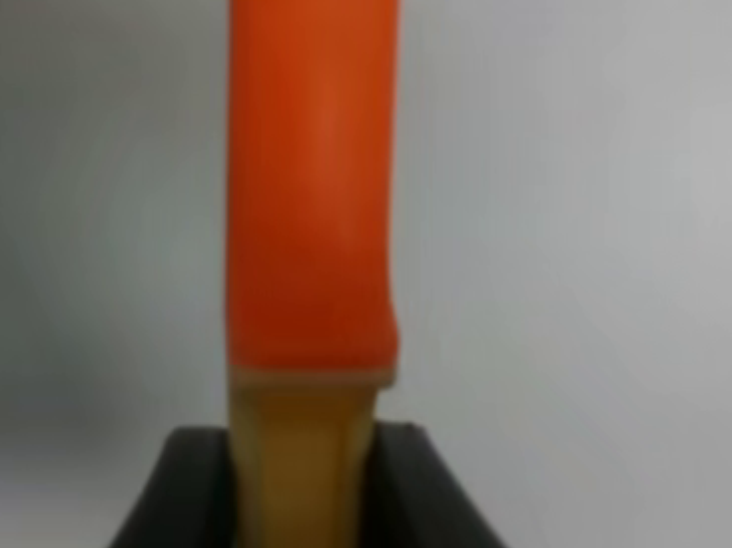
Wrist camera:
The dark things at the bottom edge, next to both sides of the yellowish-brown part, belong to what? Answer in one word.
Gripper
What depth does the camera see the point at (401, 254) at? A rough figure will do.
Roughly 23 cm.
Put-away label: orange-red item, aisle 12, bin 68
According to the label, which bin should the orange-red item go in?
Bin 68
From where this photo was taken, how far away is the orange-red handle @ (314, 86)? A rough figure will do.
Roughly 9 cm.
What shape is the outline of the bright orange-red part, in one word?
Rectangle
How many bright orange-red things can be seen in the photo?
Just one
